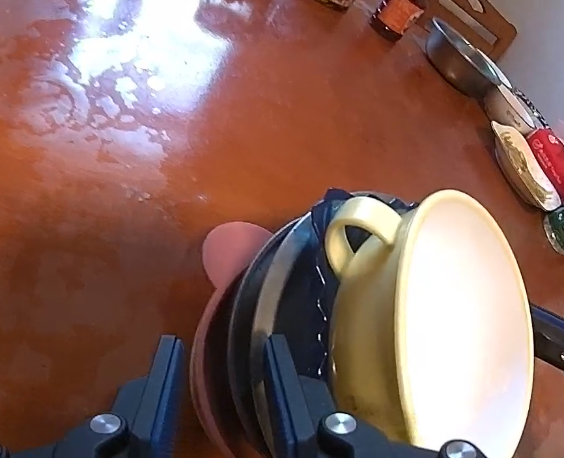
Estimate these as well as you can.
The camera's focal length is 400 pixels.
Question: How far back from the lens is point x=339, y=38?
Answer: About 48.1 cm.

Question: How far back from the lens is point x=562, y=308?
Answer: About 46.1 cm.

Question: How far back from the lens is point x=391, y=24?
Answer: About 56.2 cm.

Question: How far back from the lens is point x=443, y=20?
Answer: About 117.5 cm.

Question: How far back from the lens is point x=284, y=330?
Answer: About 13.5 cm.

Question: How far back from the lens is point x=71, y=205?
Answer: About 19.0 cm.

